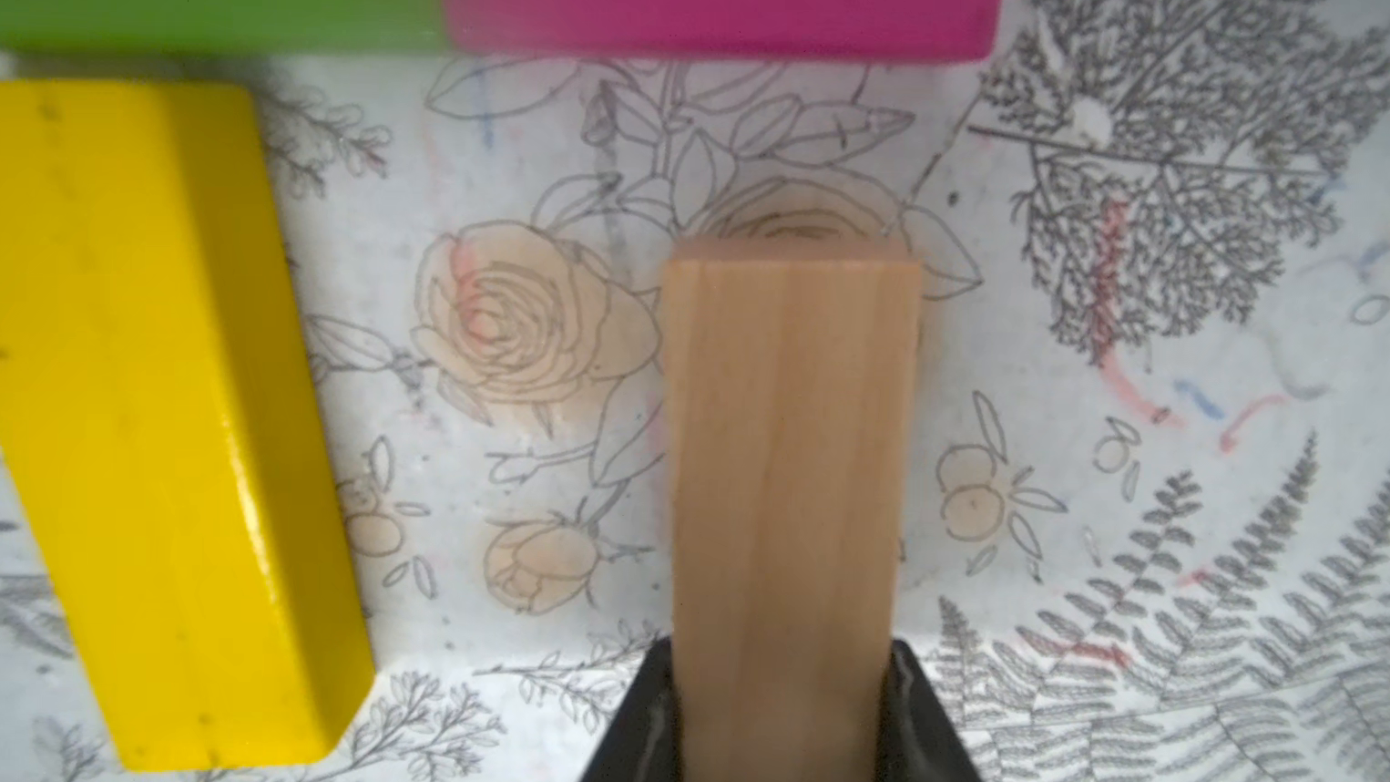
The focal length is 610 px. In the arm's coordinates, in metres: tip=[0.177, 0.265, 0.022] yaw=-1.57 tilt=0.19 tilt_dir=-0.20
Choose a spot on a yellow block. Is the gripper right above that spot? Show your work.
Yellow block: at (91, 194)
Where the gripper would land: (782, 675)
Gap right in the picture ≈ -0.080 m
Gap up in the picture ≈ 0.068 m
Picture right, in the arm's axes = (cos(yaw), sin(yaw)) = (cos(-1.57), sin(-1.57)) = (0.001, -1.000)
Picture up, in the arm's axes = (-sin(yaw), cos(yaw)) = (1.000, 0.001)
Move = gap right × picture right + gap up × picture up = -0.080 × (0.001, -1.000) + 0.068 × (1.000, 0.001) = (0.068, 0.080) m
New position = tip + move = (0.177, 0.265) + (0.068, 0.080) = (0.245, 0.345) m
Distance to move = √(0.068² + 0.080²) = 0.105 m
Lined up (within 0.02 m)? 0.105 ≥ 0.02, so no
